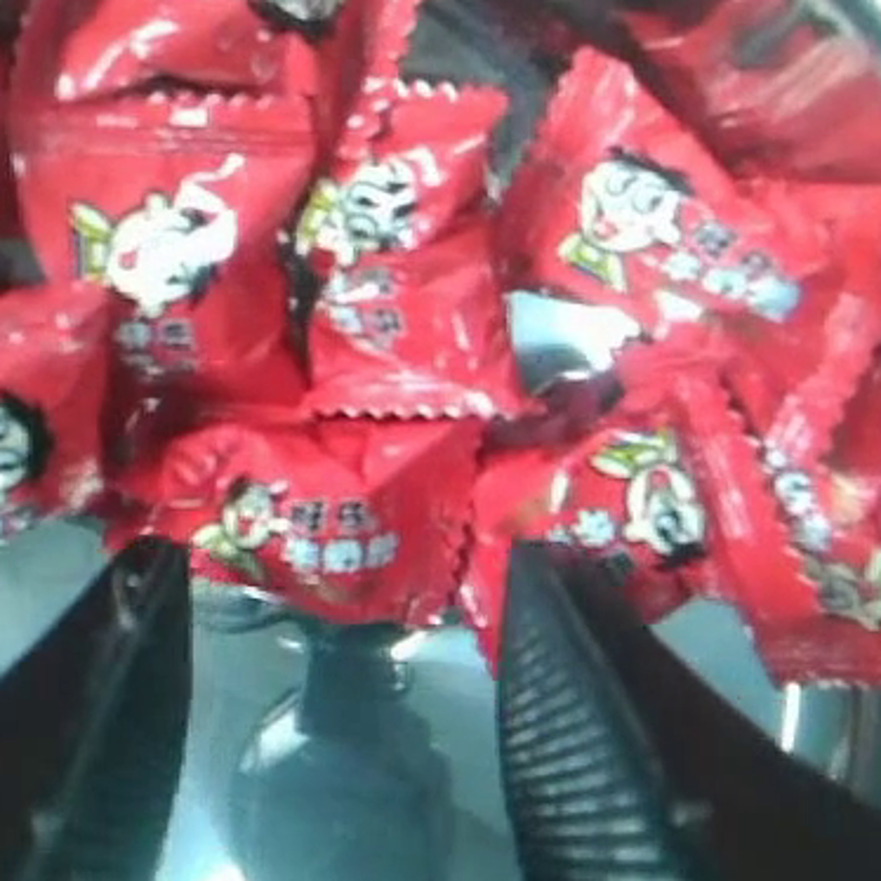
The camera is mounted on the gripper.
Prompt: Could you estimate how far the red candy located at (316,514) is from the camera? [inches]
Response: Approximately 4.6 inches

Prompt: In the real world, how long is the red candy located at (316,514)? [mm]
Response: Approximately 34 millimetres

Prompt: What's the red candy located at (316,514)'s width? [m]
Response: Approximately 0.019 metres

